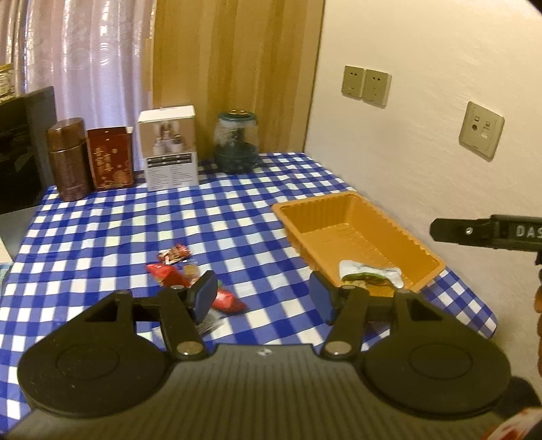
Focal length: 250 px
Q: Pixel (88,119) or pixel (281,52), farther from camera?
A: pixel (88,119)
Q: Pixel (231,33) or pixel (325,265), farther from camera?
A: pixel (231,33)
Q: Pixel (356,179) or pixel (435,191), farther from camera?
A: pixel (356,179)
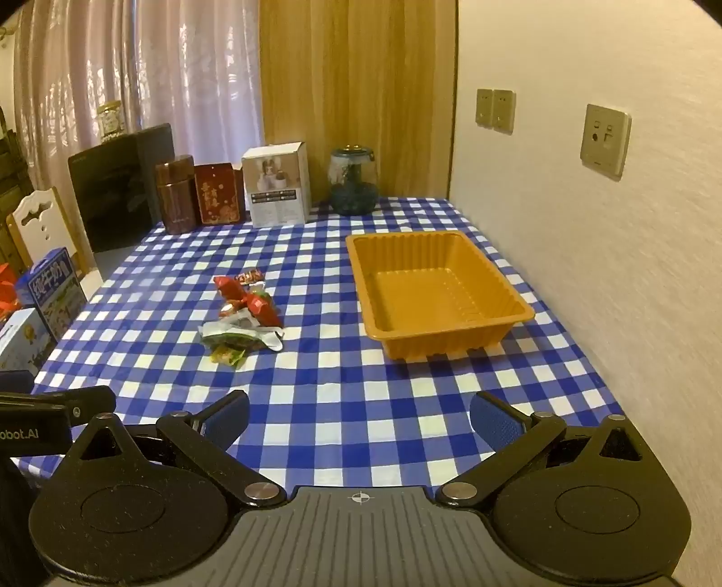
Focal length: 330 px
Q: Pixel (467,211) or pixel (344,461), farther from camera?
A: pixel (467,211)
Q: Pixel (326,24) or pixel (226,38), farther from camera?
A: pixel (226,38)
Q: Pixel (506,267) or pixel (379,463), farther from camera?
A: pixel (506,267)
